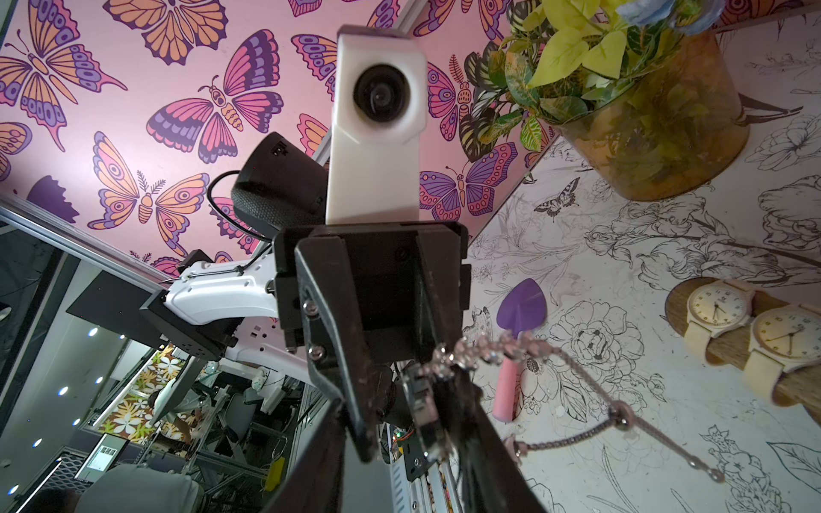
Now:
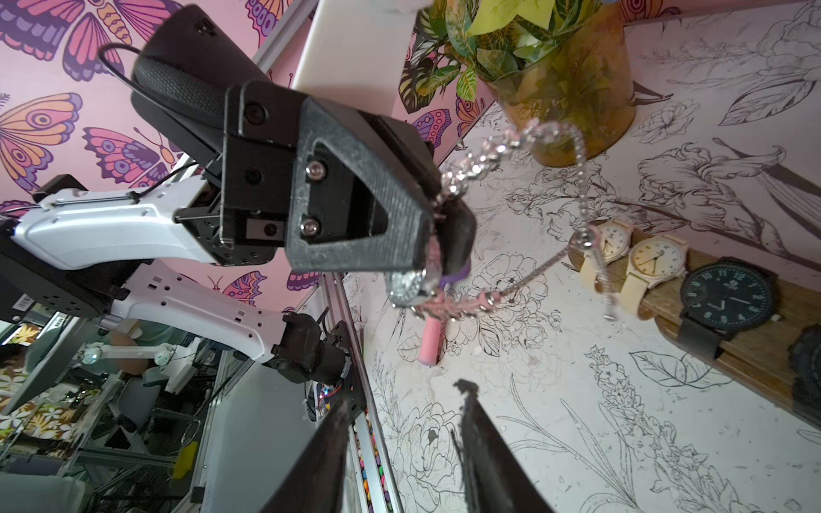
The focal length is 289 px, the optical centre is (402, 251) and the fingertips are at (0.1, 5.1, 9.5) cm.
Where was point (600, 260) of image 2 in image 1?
[710, 328]
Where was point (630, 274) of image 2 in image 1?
[754, 351]
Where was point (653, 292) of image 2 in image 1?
[793, 377]
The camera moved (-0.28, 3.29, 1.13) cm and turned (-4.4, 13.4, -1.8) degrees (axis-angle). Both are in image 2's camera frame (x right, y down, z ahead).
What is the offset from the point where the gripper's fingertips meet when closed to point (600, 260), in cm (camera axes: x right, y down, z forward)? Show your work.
Same point in image 1: (710, 328)
Lens distortion: small, but non-square pixels can throw off triangulation
Estimated depth ≈ 23.7 cm
Right of the camera = (x - centre x) * depth / focal length = (600 - 402) * 23.7 / 289 = 16.2 cm
Down from the camera = (y - centre y) * depth / focal length = (260 - 251) * 23.7 / 289 = 0.7 cm
Offset = (right, down, depth) - fingertips = (16.2, 0.7, 23.7) - (0.1, 5.1, 9.5) = (16.1, -4.4, 14.2) cm
Between the fingers? no
